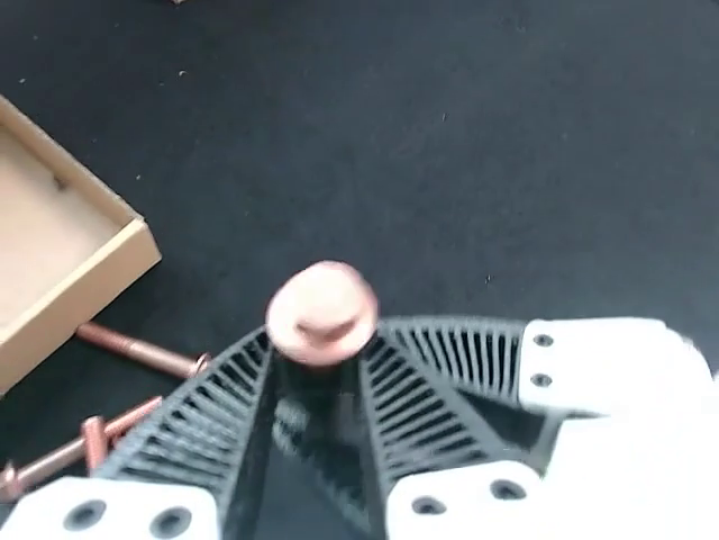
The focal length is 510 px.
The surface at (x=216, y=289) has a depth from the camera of 261 millimetres.
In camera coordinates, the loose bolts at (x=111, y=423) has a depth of 227 millimetres.
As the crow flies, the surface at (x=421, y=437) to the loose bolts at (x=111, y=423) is 189 millimetres.
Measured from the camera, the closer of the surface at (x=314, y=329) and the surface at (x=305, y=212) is the surface at (x=314, y=329).
